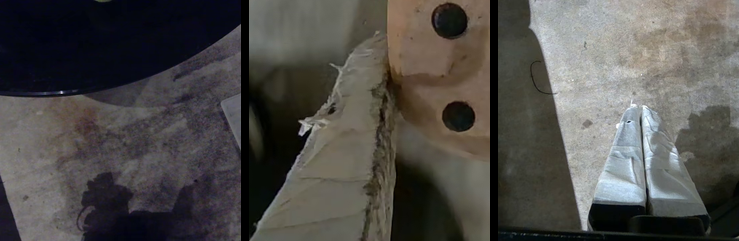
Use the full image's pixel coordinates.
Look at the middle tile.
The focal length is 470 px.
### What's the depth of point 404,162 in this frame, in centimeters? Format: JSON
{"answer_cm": 60}

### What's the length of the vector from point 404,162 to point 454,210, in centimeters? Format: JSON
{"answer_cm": 10}

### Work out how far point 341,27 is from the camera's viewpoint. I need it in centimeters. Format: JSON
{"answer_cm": 51}

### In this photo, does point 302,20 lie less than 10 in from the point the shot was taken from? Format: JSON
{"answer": false}

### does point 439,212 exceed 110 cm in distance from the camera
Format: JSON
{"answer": false}

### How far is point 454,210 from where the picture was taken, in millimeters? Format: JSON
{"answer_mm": 638}

